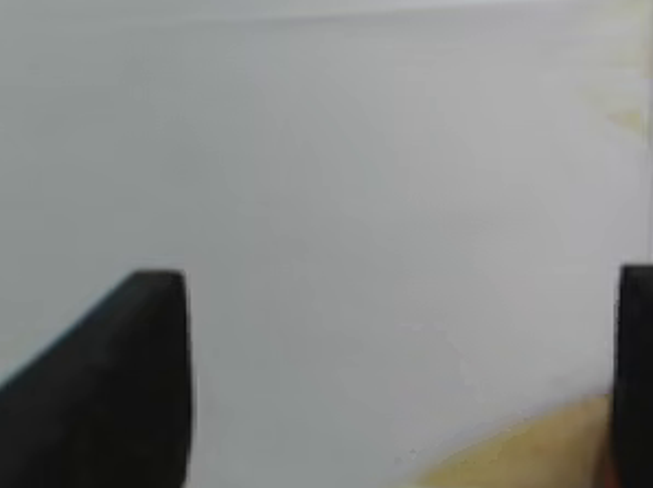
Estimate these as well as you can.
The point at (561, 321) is 0.0 cm above the table.
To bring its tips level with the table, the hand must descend 10.6 cm.
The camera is 21.5 cm above the table.
